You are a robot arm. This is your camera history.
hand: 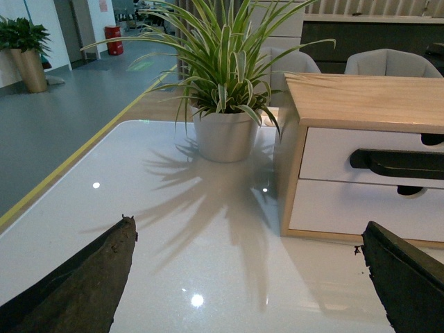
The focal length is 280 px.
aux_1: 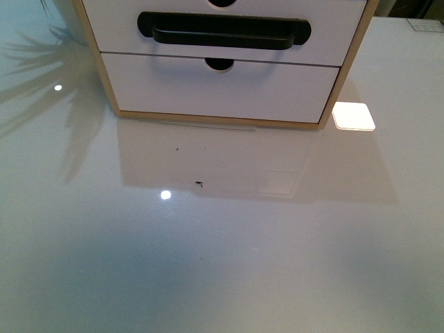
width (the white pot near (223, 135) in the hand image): 13.9 cm
